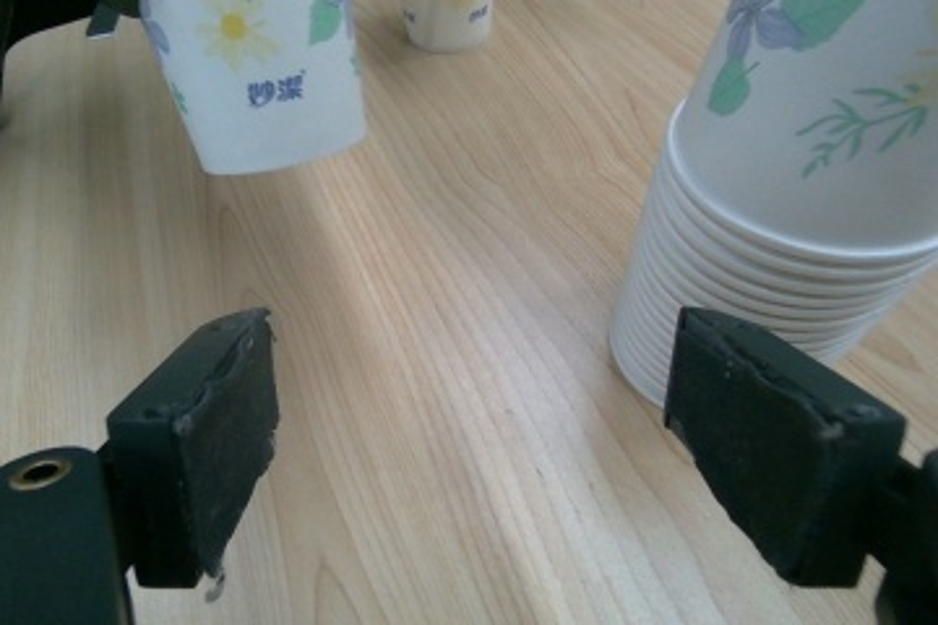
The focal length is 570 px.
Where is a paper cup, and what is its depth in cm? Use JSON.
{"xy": [256, 55], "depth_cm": 14.8}
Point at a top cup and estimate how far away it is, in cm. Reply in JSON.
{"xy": [824, 136], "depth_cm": 11.0}
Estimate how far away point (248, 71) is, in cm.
15.0
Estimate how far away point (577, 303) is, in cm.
23.6
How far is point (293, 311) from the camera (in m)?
0.25
